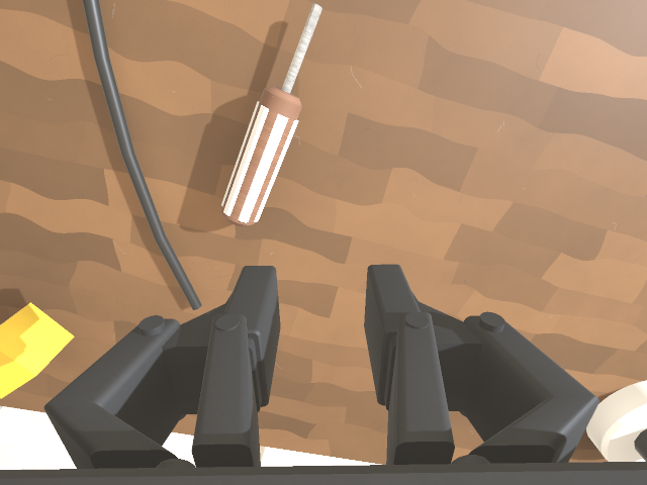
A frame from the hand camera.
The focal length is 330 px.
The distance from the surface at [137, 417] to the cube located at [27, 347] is 8.8 in.
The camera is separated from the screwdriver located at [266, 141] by 6.5 in.
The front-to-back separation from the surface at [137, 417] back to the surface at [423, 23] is 4.1 in.
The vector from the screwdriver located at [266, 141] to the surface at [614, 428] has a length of 13.6 in.
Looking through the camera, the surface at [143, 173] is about 7.6 in away.
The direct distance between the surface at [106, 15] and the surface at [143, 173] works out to 3.0 in.
